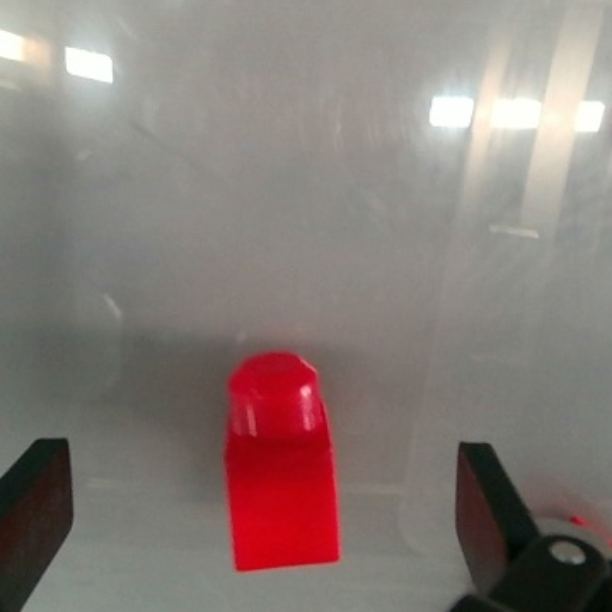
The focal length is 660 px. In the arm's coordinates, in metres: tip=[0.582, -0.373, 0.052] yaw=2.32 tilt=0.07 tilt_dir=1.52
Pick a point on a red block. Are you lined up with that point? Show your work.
Red block: pixel (278, 454)
Where the gripper would land: (264, 442)
Error right in the image ≈ 0.003 m
Error up in the image ≈ -0.003 m
Image right, in the arm's axes = (cos(yaw), sin(yaw)) = (cos(2.32), sin(2.32)) = (-0.681, 0.732)
Image up, in the arm's axes = (-sin(yaw), cos(yaw)) = (-0.732, -0.681)
Move = error right * image right + error up * image up = 0.003 * (-0.681, 0.732) + (-0.003) * (-0.732, -0.681) = (0.000, 0.004) m
Goal = tip + move = (0.582, -0.373) + (0.000, 0.004) = (0.582, -0.369) m
Length of the move = sqrt(0.000^2 + 0.004^2) = 0.004 m
Lined up (within 0.02 m)? 0.004 < 0.02, so yes
